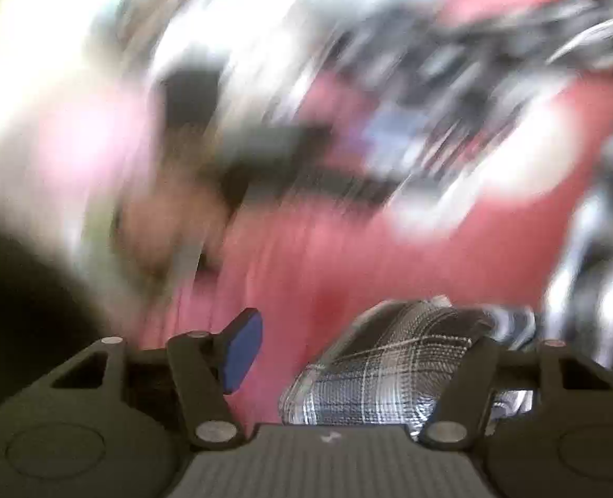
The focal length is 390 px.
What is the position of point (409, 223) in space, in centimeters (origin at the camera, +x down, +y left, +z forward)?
(-2.2, -9.1, 33.6)

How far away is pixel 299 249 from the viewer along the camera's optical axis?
0.42 meters

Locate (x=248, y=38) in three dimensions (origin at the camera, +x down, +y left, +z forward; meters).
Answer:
(-0.330, 0.096, 0.549)

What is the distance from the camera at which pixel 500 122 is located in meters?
0.31

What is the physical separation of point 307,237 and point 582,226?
0.28 metres

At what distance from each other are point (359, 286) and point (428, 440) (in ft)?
0.95

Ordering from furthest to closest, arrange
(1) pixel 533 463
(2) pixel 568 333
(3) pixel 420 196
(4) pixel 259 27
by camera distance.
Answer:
(4) pixel 259 27 → (3) pixel 420 196 → (2) pixel 568 333 → (1) pixel 533 463

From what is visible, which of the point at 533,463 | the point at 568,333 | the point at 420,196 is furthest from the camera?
the point at 420,196

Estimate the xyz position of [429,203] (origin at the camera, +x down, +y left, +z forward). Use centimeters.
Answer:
(-4.0, -10.7, 33.0)

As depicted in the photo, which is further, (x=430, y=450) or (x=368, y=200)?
(x=368, y=200)

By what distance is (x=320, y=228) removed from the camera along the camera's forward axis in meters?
0.41

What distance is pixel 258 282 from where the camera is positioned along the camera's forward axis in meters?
0.44

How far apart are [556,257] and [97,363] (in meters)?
0.27

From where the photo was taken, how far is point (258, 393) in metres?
0.37

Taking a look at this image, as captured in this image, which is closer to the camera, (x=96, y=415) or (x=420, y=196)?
(x=96, y=415)

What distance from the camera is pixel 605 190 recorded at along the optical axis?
0.21 meters

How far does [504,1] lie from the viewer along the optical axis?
0.37m

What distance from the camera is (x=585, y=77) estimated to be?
0.26 meters

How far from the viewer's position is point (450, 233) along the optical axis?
11.93 inches

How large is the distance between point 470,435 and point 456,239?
263 mm

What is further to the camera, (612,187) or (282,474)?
(612,187)

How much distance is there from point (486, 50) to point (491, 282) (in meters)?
0.23

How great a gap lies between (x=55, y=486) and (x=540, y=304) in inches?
10.64
